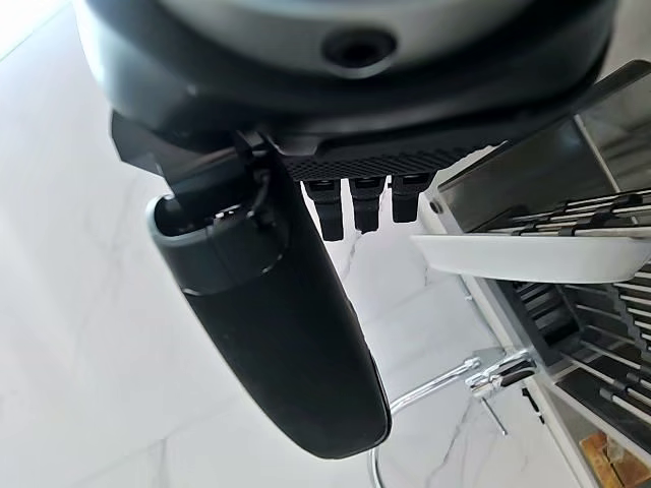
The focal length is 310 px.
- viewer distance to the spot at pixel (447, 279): 573 mm
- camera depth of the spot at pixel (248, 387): 76 mm
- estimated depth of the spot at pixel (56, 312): 608 mm
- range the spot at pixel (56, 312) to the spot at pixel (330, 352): 761 mm
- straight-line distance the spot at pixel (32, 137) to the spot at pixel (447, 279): 844 mm
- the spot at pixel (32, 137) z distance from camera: 593 mm
